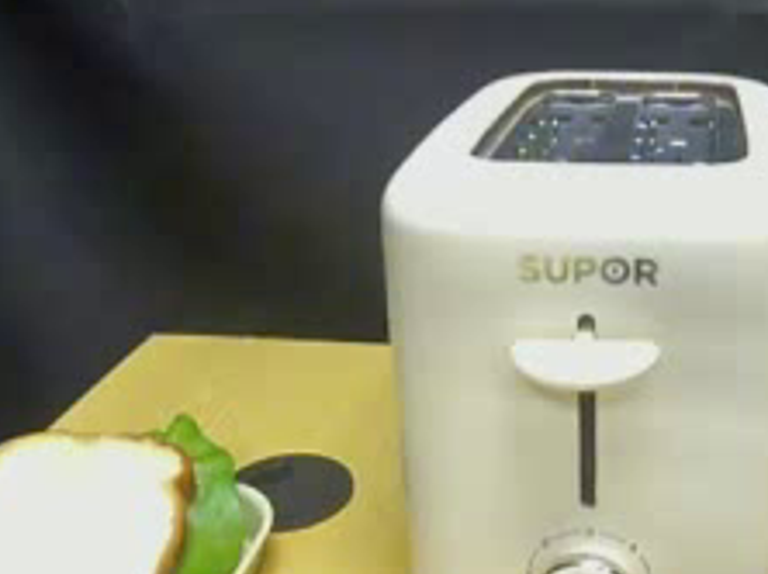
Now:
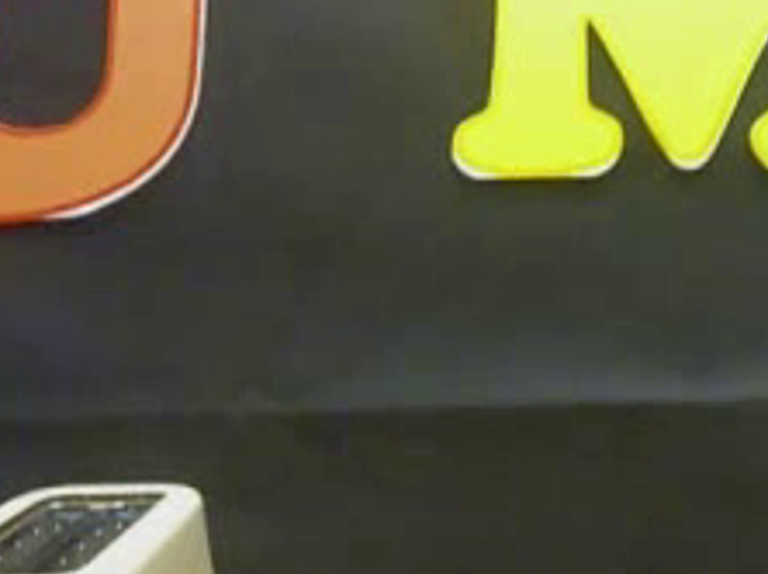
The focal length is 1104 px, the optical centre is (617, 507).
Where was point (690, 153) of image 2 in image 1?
out of view
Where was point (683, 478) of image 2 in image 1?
out of view
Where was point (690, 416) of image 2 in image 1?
out of view
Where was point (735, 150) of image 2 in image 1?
out of view
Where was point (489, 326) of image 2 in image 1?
out of view
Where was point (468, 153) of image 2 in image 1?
out of view
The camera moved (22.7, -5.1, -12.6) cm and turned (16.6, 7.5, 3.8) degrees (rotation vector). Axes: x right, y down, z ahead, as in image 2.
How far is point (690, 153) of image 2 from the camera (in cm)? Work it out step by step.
In image 1: out of view, so can't triangulate
Depth by eye ≈ 69.2 cm
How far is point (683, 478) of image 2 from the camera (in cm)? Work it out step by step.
In image 1: out of view, so can't triangulate
Depth by eye ≈ 73.5 cm
